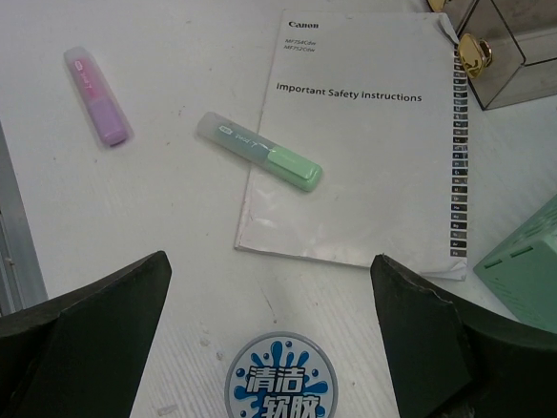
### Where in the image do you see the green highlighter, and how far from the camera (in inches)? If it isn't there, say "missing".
<261, 153>, 12.4 inches

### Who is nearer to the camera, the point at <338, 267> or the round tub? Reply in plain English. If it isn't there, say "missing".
Of the point at <338, 267> and the round tub, the shallower in depth is the round tub.

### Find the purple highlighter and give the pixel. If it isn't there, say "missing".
<97, 83>

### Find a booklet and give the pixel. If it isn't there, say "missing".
<361, 131>

